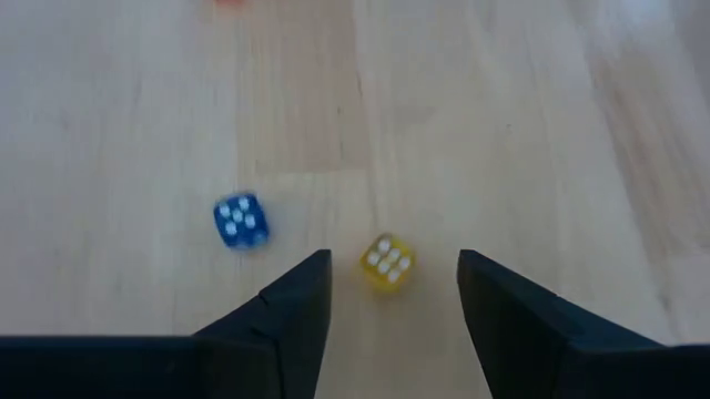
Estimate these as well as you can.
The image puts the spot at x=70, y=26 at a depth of 14.8 centimetres.
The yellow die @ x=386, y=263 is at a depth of 11.3 centimetres.
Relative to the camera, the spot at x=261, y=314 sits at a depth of 6.7 centimetres.
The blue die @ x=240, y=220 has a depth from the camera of 11.2 centimetres.
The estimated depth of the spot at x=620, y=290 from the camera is 12.7 centimetres.
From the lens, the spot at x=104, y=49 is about 14.6 centimetres away.
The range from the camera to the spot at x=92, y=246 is 12.3 centimetres.
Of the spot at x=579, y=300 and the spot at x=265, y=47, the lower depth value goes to the spot at x=579, y=300.
